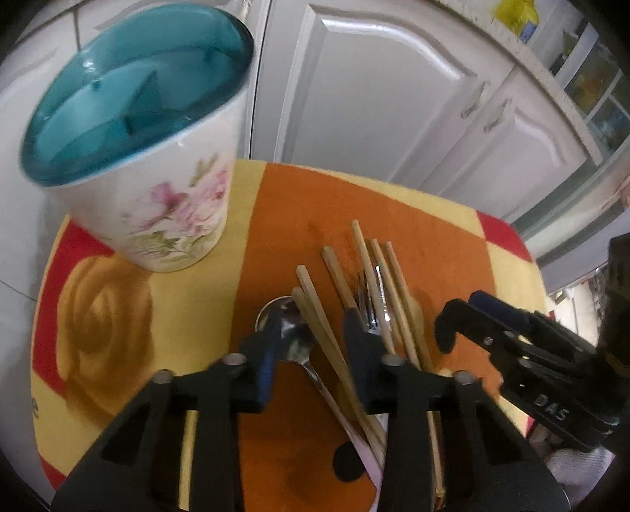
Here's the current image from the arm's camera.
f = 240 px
Q: Please tell me the depth of the spot at <253, 429> as seen from the camera. A rough figure will do.
A: ~12 centimeters
Q: Less than 30 centimeters between the lens and the spot at <512, 214>? Reply YES or NO.
A: NO
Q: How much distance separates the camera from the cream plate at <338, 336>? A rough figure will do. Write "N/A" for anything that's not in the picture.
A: N/A
Q: Which object lies further away from the lens, the mat at <394, 221> or the spot at <325, 316>? Write "N/A" for anything that's not in the picture.
A: The mat at <394, 221>
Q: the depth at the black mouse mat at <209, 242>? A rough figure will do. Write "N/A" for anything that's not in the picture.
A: N/A
